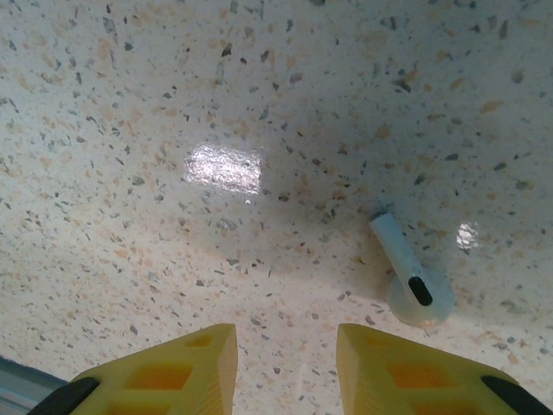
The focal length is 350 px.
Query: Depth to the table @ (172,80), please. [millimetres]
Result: Close to 88 mm.
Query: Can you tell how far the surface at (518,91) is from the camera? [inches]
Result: 3 in, roughly.
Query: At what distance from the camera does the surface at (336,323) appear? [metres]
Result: Depth: 0.11 m.
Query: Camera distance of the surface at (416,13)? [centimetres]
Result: Depth: 7 cm.
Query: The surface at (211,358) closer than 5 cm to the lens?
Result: No.
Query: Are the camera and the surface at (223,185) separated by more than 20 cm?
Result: No.
